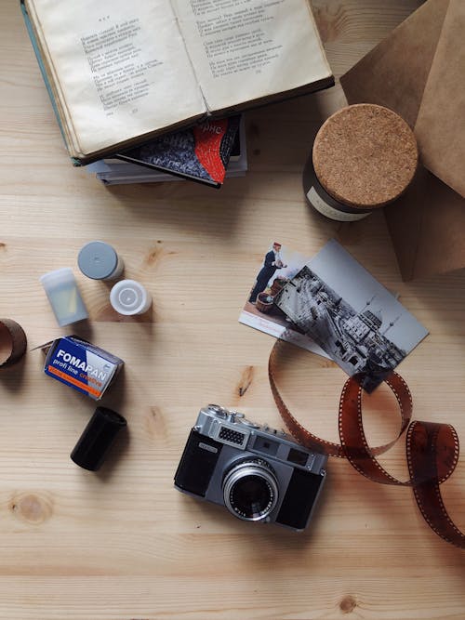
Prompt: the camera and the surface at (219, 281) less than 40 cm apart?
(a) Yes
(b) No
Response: b

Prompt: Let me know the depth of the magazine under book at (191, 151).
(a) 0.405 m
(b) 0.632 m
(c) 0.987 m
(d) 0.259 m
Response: b

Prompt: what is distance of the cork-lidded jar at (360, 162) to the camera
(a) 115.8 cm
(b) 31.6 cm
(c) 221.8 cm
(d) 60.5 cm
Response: d

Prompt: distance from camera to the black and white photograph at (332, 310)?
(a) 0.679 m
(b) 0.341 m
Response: a

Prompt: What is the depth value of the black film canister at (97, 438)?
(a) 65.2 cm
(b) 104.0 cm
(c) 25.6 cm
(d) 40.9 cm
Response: a

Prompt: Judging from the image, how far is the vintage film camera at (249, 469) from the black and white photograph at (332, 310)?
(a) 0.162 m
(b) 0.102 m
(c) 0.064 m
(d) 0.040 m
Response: a

